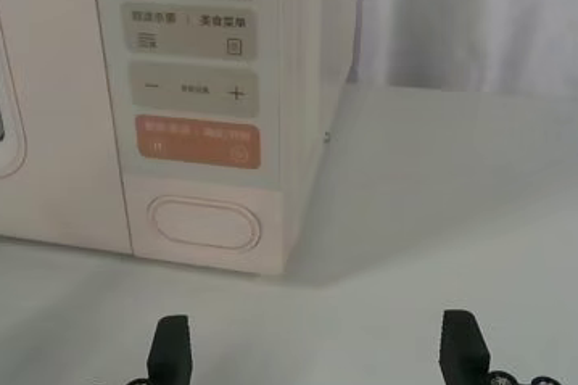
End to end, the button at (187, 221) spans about 0.057 metres.
